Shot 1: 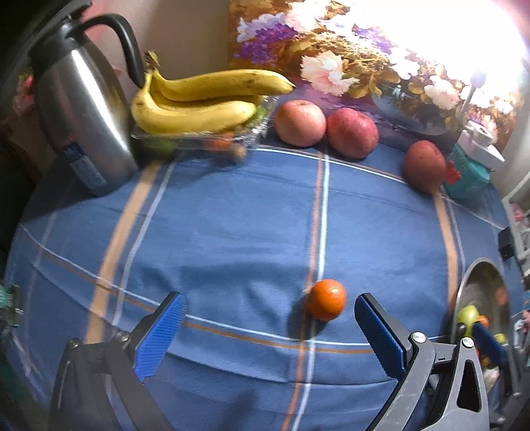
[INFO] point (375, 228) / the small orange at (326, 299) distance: 4.6in.
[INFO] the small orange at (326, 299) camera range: 6.0in.
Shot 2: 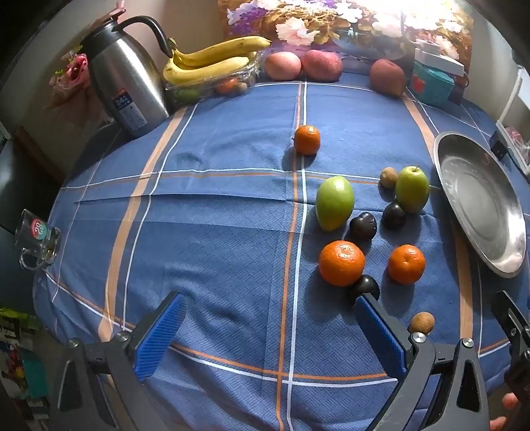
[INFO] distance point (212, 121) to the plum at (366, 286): 12.4in.
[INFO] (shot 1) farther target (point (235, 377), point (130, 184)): Point (130, 184).
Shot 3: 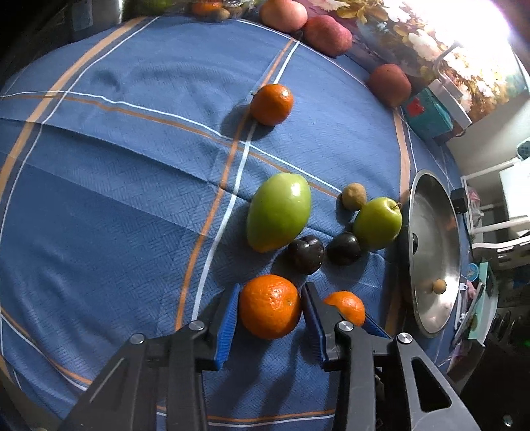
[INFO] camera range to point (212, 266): 4.9in.
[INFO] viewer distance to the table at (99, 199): 3.9in.
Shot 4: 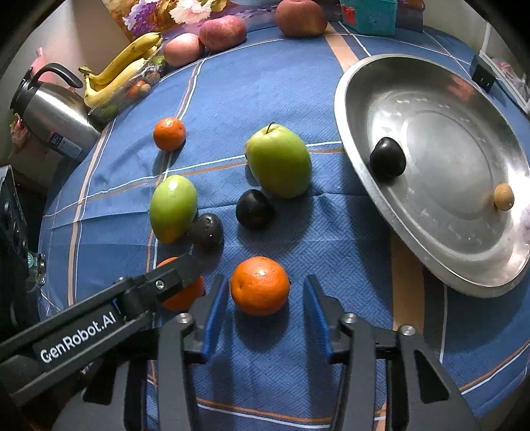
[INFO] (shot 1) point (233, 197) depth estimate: 8.9in.
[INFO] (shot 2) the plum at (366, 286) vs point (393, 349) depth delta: 3.5in.
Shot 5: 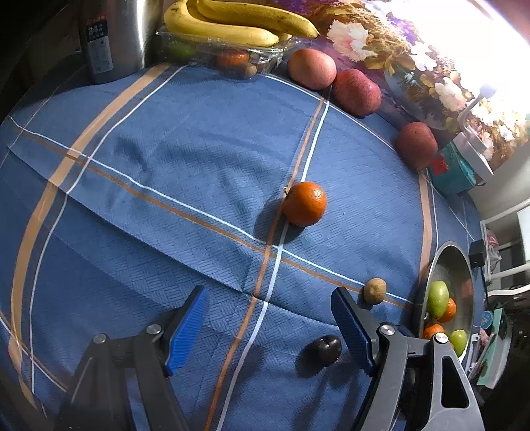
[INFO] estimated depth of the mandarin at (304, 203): 5.8in.
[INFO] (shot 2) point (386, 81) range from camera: 9.6in.
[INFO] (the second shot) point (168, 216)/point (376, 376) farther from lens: Point (168, 216).
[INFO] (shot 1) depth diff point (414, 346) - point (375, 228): -6.2in.
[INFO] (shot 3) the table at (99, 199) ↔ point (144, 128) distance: 2.4in.
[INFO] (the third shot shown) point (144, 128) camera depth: 4.5in.
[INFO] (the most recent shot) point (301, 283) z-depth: 6.2in.
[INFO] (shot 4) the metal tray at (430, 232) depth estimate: 4.3in.
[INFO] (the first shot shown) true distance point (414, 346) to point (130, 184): 12.9in.
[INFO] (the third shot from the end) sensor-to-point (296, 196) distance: 4.6in.
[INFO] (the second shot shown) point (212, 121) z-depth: 11.3in.
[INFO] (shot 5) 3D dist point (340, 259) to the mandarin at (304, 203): 2.7in.
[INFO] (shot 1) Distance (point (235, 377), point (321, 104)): 14.5in.
